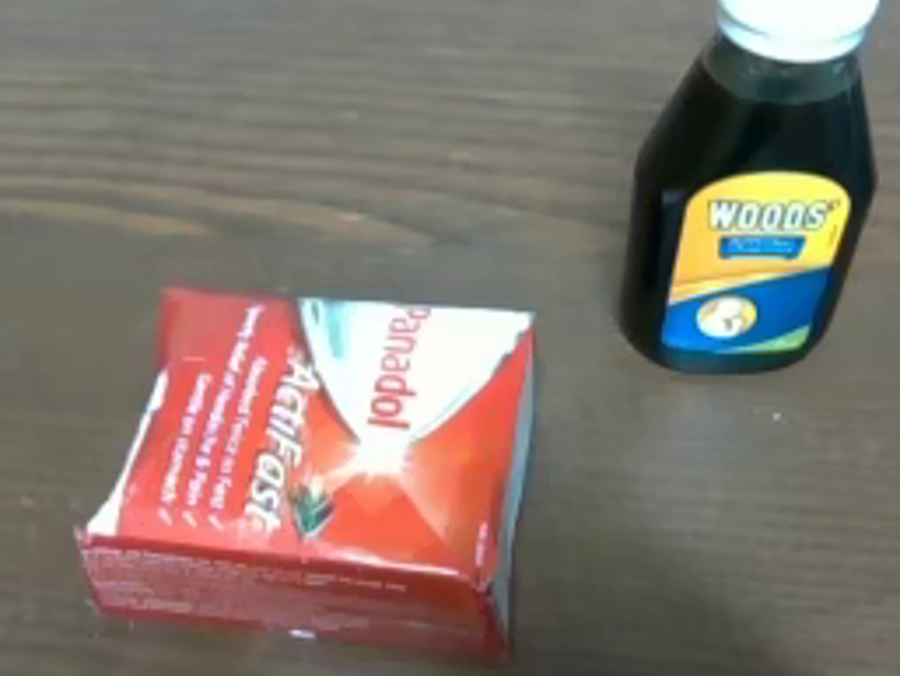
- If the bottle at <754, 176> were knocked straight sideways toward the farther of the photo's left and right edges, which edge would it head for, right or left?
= left
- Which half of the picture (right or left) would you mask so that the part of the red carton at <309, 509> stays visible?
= right
